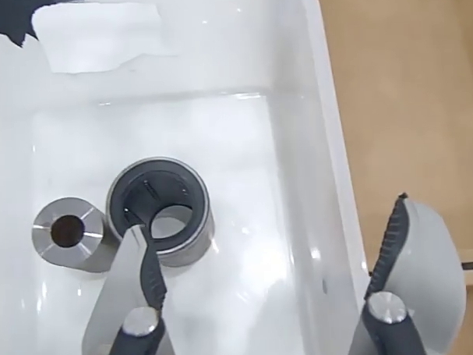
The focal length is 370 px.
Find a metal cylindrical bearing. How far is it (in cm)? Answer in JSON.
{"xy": [71, 235], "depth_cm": 20.8}
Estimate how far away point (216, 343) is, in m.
0.247
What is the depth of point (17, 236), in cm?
24.3
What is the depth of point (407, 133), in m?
0.287
